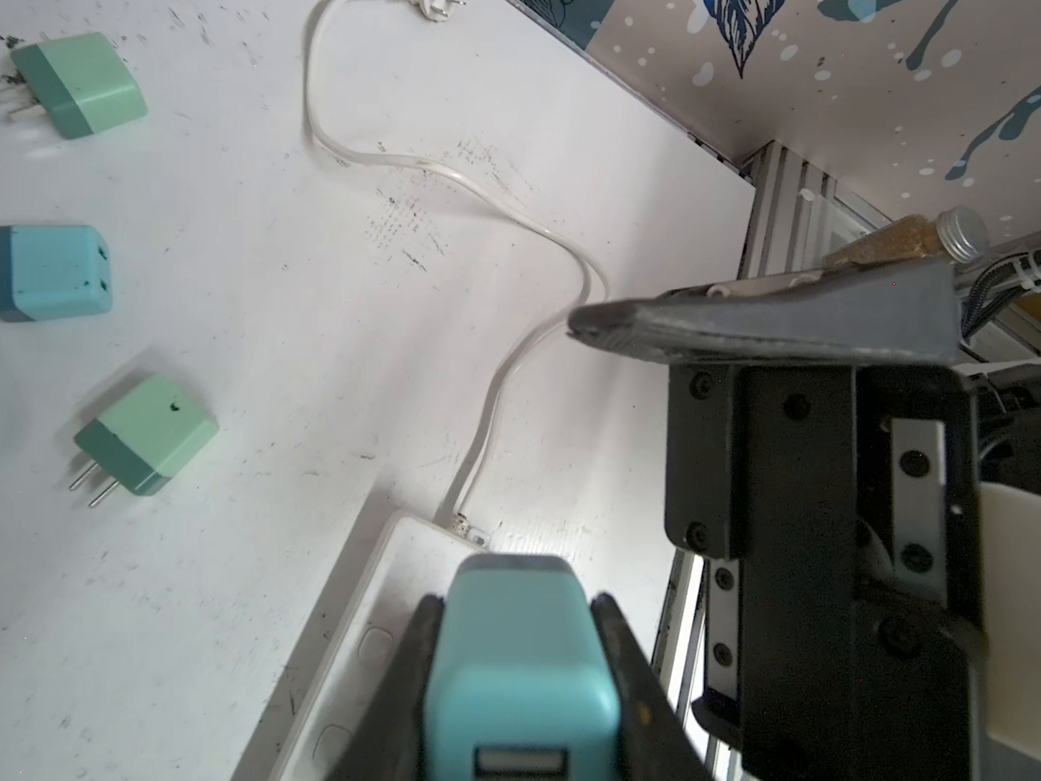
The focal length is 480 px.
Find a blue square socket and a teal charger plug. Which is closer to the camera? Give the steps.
Blue square socket: pixel (43, 266), depth ≈ 23.8 cm
Teal charger plug: pixel (520, 701), depth ≈ 6.3 cm
Depths: 6.3 < 23.8
Answer: teal charger plug
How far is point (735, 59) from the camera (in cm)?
46.2
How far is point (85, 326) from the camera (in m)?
0.261
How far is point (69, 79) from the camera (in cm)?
26.3
